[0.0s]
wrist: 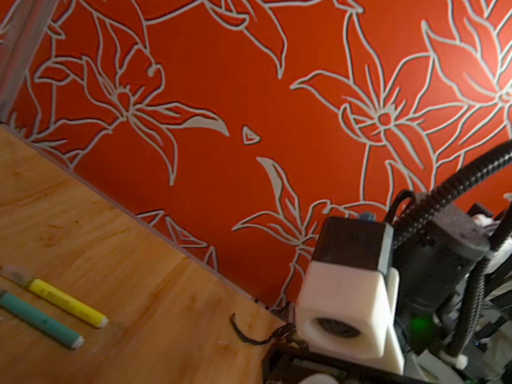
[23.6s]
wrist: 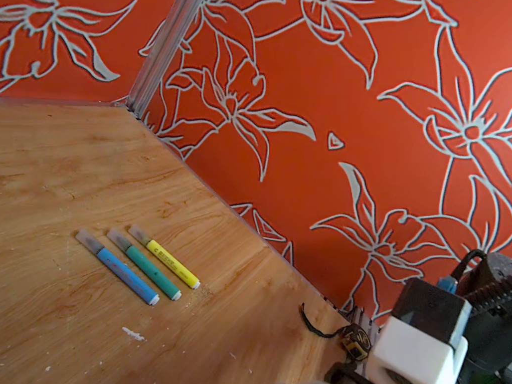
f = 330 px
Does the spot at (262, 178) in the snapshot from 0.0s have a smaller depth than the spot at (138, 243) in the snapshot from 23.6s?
nope

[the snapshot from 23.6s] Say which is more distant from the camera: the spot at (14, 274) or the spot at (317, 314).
the spot at (317, 314)

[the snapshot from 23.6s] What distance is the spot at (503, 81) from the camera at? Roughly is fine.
59 centimetres

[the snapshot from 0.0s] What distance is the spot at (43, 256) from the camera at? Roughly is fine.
52 centimetres

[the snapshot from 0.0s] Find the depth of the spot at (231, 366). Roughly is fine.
54 centimetres

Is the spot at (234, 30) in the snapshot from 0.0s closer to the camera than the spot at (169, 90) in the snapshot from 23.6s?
yep

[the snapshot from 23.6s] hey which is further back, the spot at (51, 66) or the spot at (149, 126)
the spot at (149, 126)

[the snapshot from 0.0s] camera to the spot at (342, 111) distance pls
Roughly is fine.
68 centimetres

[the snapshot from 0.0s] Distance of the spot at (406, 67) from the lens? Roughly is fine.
64 centimetres

